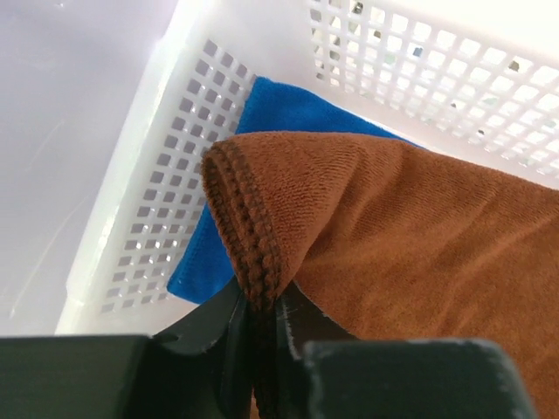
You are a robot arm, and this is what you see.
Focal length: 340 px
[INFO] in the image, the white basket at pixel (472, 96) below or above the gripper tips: Above
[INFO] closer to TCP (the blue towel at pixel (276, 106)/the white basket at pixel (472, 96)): The blue towel
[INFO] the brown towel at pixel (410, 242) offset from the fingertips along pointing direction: 2.5 cm
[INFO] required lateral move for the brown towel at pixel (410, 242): Right
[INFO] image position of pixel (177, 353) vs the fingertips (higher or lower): Lower
